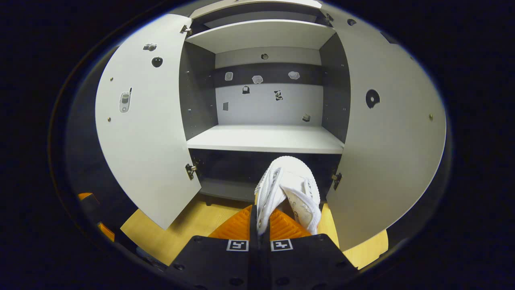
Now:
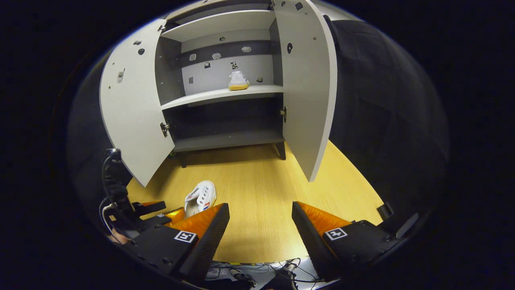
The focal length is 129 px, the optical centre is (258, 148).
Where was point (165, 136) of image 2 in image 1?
[191, 178]
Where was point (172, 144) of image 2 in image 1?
[198, 186]
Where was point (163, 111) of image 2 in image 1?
[190, 149]
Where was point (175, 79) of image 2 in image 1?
[207, 103]
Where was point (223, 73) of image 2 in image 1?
[264, 103]
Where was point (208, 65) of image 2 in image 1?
[247, 90]
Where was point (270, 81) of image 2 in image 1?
[318, 121]
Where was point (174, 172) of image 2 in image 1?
[196, 209]
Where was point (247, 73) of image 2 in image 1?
[292, 108]
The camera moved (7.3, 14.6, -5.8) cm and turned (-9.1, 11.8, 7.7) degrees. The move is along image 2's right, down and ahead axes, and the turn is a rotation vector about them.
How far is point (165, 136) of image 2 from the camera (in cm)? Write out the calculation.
Match in image 1: (191, 178)
Lens distortion: too large to triangulate
Depth ~ 41.0 cm
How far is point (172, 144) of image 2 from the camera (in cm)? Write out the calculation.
Match in image 1: (198, 186)
Lens distortion: too large to triangulate
Depth ~ 45.0 cm
